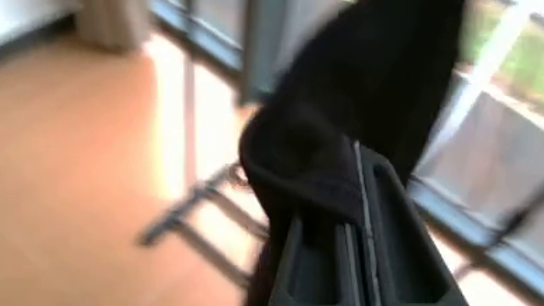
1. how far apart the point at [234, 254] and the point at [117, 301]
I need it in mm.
About 367mm, straight-line.
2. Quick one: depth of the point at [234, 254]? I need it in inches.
I'd say 57.8in.
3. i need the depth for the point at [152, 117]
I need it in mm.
1762mm or so.
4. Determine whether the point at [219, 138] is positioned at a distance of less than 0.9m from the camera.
No.
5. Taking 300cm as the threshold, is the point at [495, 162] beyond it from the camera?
No.
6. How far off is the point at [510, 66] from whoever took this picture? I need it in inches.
47.8in.
